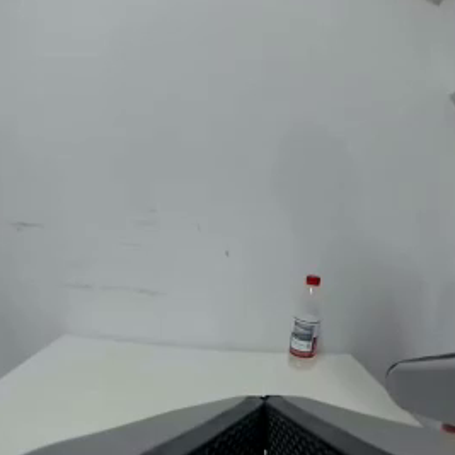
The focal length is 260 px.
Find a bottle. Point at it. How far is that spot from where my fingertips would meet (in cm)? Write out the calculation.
Where the fingertips would meet: pixel (281, 380), depth ≈ 11.0 cm
Bottle: pixel (305, 322), depth ≈ 58.5 cm
Forward = object depth − fingertip depth = 58.5 − 11.0 = 47.5 cm
Right of the fingertips ≈ 9.0 cm
Down from the fingertips ≈ 8.9 cm
Total distance = √(forward² + right² + down²) = √(47.5² + 9.0² + 8.9²) = 49.2 cm
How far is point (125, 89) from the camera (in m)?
0.585
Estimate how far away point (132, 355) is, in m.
0.582
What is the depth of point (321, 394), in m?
0.511
